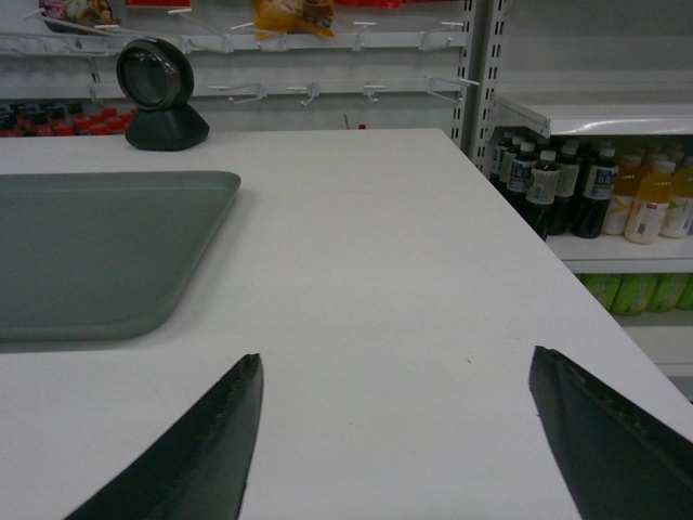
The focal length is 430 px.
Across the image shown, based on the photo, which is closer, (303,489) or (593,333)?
(303,489)

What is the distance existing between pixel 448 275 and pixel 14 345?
270 millimetres

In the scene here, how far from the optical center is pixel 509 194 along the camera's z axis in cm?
103.3

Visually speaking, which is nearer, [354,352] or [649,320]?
[354,352]

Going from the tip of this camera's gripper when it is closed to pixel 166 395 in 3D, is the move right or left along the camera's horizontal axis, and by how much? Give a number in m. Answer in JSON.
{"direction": "left", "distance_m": 0.101}

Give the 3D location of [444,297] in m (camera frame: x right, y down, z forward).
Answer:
(0.059, 0.020, 0.284)

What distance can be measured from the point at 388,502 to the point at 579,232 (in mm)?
1018

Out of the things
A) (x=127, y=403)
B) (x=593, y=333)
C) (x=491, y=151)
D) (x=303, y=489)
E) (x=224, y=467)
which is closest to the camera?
(x=224, y=467)

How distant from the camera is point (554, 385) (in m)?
0.09

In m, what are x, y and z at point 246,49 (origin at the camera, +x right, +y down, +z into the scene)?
(-0.259, -0.525, 1.037)

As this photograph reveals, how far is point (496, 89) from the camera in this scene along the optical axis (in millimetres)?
1089

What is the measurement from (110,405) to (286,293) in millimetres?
120

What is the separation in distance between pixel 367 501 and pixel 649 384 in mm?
157

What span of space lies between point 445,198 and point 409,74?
2.539 ft

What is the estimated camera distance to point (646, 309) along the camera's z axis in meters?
1.19

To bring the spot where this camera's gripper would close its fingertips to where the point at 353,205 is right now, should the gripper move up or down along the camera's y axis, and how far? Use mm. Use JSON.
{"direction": "up", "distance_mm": 84}

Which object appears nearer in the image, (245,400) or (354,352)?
(245,400)

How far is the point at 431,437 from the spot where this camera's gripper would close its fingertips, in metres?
0.10

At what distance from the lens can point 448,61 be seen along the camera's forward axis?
107.9 cm

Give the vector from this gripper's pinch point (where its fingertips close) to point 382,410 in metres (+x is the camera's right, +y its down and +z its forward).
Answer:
(0.004, 0.043, 0.099)

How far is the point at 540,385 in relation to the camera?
0.319ft

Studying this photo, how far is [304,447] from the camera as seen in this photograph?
18.3 cm

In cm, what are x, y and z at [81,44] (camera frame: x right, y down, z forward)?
(-63.6, -52.1, 100.6)

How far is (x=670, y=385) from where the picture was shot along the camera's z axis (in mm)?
217

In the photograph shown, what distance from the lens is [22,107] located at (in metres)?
1.02

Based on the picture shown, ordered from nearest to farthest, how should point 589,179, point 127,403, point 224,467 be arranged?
point 224,467 < point 127,403 < point 589,179

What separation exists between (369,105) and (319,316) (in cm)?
96.5
